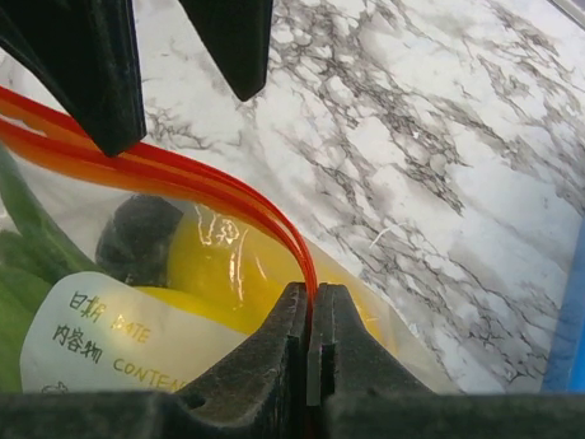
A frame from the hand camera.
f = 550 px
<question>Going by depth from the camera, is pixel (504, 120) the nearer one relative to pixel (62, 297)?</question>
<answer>no</answer>
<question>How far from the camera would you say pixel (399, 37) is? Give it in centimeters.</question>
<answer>57.5</answer>
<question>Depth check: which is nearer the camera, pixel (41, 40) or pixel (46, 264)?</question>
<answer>pixel (41, 40)</answer>
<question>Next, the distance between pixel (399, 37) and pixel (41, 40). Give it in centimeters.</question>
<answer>49.3</answer>
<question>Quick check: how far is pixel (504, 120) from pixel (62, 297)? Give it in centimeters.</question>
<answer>46.1</answer>
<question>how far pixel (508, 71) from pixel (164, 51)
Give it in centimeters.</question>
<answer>34.7</answer>
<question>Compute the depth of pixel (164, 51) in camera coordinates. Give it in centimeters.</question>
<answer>52.3</answer>
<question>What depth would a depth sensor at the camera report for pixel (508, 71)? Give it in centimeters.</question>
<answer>56.3</answer>
